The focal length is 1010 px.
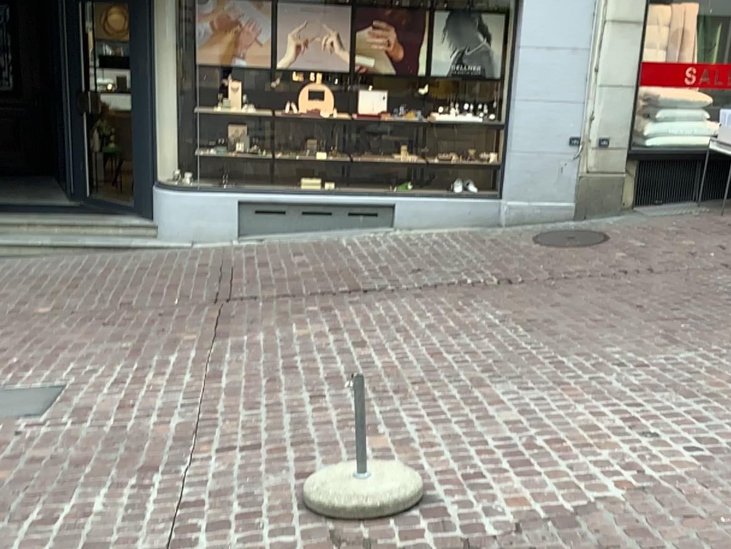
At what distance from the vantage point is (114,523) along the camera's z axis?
3673mm

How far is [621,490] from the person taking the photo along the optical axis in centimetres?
373

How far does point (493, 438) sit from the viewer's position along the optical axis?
4329mm

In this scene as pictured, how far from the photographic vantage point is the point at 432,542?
338 centimetres

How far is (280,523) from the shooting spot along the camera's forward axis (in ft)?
11.8

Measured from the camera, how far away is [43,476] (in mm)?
4220

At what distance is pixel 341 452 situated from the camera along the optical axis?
4.24 metres

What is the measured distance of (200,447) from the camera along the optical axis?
443 centimetres

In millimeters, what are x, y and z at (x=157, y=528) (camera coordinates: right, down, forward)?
(-746, 911, 3611)

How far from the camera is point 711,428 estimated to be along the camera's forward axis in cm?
435
